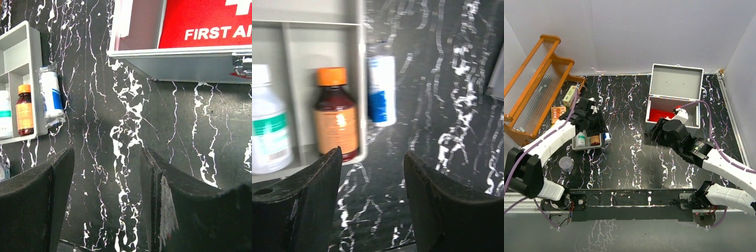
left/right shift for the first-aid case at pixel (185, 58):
Right 0.07 m.
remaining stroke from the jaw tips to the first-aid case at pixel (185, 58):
0.08 m.
